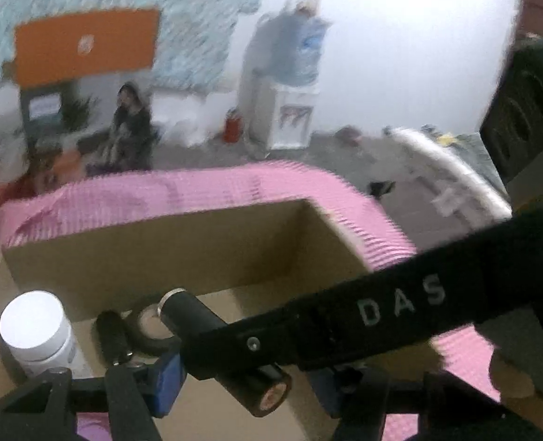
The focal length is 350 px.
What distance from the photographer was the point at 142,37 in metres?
0.925

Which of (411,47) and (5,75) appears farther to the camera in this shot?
(411,47)

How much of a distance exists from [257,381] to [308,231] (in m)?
0.266

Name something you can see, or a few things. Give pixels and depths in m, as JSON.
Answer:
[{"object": "pink checked tablecloth", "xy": [196, 191], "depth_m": 0.521}]

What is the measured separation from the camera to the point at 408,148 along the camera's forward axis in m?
0.795

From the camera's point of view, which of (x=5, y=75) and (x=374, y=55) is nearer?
(x=5, y=75)

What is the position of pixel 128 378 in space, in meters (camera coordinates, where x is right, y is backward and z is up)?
(-0.041, -0.087, -0.045)

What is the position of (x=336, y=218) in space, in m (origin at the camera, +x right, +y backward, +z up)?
(0.099, -0.525, 0.004)

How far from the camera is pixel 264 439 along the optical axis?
25.5cm

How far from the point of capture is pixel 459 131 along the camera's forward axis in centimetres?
269.5

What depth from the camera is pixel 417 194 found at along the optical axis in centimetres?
81.5

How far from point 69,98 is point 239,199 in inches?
30.29

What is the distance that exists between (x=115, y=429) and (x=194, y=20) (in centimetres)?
183.0

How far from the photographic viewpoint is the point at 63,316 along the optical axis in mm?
202

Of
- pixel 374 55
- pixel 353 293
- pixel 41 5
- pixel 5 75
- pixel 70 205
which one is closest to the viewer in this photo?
pixel 353 293

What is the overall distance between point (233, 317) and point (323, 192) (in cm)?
31.0

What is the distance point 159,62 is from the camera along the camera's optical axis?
5.146 feet

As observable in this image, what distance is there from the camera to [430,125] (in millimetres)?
2514
